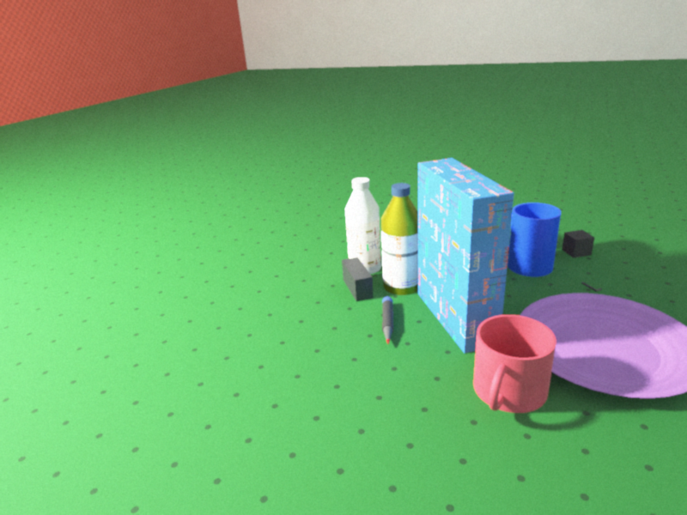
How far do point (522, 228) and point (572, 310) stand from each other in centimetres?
16.5

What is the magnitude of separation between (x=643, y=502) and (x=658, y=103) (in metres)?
2.106

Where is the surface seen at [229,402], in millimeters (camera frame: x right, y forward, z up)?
(-148, 635, -189)

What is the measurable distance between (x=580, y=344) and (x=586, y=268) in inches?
9.64

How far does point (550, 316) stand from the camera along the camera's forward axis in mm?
740

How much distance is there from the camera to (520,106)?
2.220 meters

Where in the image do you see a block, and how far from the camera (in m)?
(357,279), 0.816 m

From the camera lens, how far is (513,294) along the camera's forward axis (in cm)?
82.0

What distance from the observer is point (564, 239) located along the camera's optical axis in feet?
3.075

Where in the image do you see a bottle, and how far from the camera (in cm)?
(363, 226), 87.2 cm

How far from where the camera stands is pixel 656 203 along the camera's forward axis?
3.677 feet

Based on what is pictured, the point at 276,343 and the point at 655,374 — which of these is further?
the point at 276,343

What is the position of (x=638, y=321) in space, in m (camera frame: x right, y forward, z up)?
(0.431, 0.715, -0.093)

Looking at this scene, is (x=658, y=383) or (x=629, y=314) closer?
(x=658, y=383)

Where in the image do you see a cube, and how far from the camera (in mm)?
(578, 244), 906 mm

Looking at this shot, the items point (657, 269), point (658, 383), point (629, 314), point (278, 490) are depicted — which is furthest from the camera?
point (657, 269)

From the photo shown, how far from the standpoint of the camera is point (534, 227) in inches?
32.56

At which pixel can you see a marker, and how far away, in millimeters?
(387, 318), 754 millimeters

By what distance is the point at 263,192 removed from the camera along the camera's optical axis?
138.0 cm

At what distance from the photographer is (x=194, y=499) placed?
0.510 metres

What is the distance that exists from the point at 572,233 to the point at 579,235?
0.013 meters
